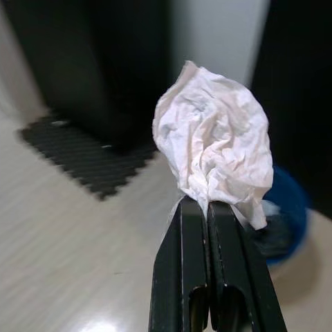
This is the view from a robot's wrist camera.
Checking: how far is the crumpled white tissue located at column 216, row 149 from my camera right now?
114 mm

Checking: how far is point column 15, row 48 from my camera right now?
1014 mm

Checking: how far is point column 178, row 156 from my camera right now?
117 mm

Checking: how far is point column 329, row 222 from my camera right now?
949 mm

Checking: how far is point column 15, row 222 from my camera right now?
960 mm

